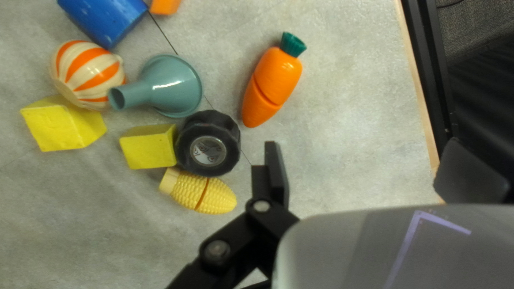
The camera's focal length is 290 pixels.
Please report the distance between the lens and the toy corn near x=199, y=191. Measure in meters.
about 0.267 m

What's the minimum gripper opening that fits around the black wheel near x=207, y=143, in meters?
about 0.054 m

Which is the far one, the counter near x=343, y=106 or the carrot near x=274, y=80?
the counter

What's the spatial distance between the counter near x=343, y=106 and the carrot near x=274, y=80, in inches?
about 3.2 in

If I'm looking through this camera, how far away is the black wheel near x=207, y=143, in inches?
about 9.6 in

